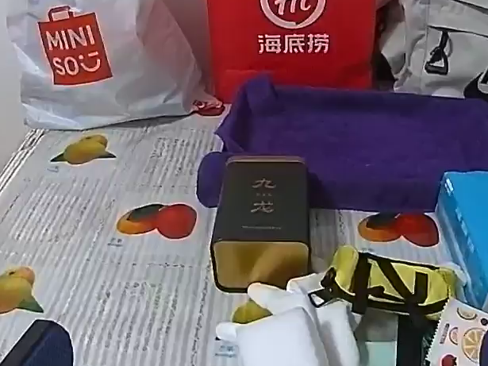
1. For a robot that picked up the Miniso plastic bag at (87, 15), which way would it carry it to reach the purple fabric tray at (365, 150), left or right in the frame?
Right.
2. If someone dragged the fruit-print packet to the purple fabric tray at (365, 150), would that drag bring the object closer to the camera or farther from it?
Farther.
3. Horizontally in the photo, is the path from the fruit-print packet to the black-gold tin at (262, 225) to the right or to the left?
Left.
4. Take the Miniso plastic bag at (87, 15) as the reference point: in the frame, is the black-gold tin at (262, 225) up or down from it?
Down.
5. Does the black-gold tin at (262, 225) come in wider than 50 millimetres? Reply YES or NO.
YES.
